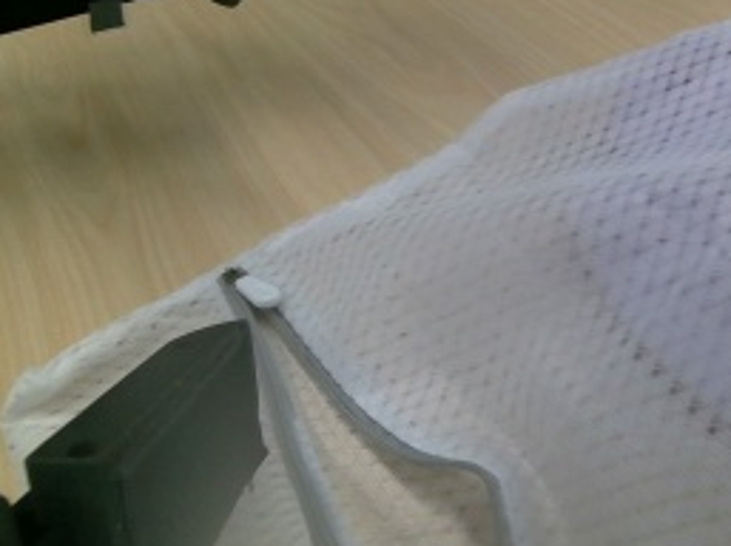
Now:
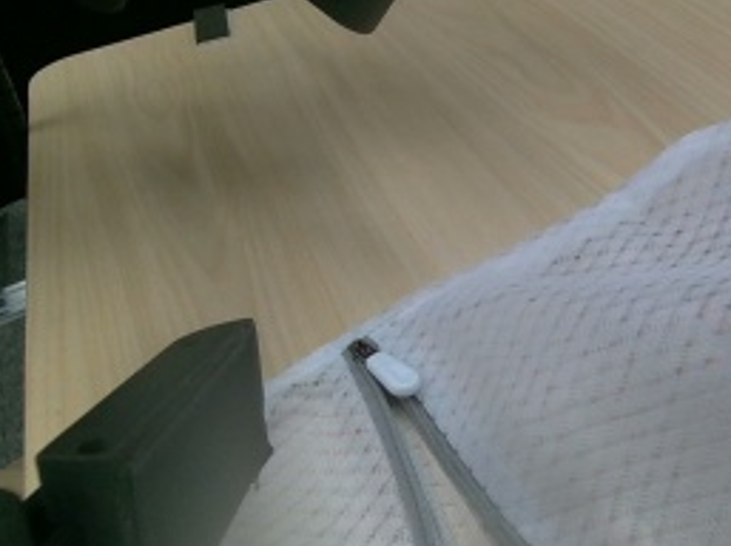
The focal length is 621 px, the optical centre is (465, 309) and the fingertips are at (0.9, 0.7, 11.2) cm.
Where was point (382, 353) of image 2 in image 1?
[249, 277]
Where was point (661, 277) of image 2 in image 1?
[482, 202]
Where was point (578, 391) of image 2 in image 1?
[416, 295]
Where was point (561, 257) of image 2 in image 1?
[403, 195]
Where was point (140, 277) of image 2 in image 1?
[36, 232]
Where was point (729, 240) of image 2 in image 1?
[535, 173]
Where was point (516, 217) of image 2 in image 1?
[373, 169]
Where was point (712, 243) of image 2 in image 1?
[522, 176]
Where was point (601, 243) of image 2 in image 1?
[436, 182]
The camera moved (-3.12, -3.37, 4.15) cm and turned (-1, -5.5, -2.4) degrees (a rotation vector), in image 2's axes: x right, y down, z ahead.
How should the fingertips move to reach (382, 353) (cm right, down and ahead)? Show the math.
Match in image 1: (249, 277)
Lens distortion: small
With the camera's turn undone = (249, 277) rotated by (1, 5.5, 2.4) degrees = (315, 260)
Shift in y = 260 - 353 = -93 px
Pixels from centre = 260 - 309 = -49 px
Depth = (focal length * move down - pixels from centre * move ahead) / shift = (621 * (-3.37) - (-49) * 4.15) / (-93) = (-2092.77 - (-203.35)) / (-93) = -1889.42 / (-93) = 20.3 cm
Right of the camera = (x - centre x) * depth / focal length = (382 - 465) * 20.3 / 621 = -2.7 cm
Down from the camera = (y - centre y) * depth / focal length = (353 - 309) * 20.3 / 621 = 1.4 cm
From the fingertips = (right, down, depth) - fingertips = (-2.7, 1.4, 20.3) - (0.9, 0.7, 11.2) = (-3.6, 0.7, 9.1) cm
Between the fingers? no
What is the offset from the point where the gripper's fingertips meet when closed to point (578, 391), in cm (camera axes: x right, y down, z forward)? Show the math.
Match in image 1: (416, 295)
Lens distortion: small
With the camera's turn undone = (416, 295) rotated by (1, 5.5, 2.4) degrees = (477, 283)
Shift in y = 283 - 391 = -108 px
Pixels from centre = 283 - 309 = -26 px
Depth = (focal length * move down - pixels from centre * move ahead) / shift = (621 * (-3.37) - (-26) * 4.15) / (-108) = (-2092.77 - (-107.9)) / (-108) = -1984.87 / (-108) = 18.4 cm
Right of the camera = (x - centre x) * depth / focal length = (578 - 465) * 18.4 / 621 = 3.3 cm
Down from the camera = (y - centre y) * depth / focal length = (391 - 309) * 18.4 / 621 = 2.4 cm
From the fingertips = (right, down, depth) - fingertips = (3.3, 2.4, 18.4) - (0.9, 0.7, 11.2) = (2.4, 1.7, 7.2) cm
Between the fingers? no
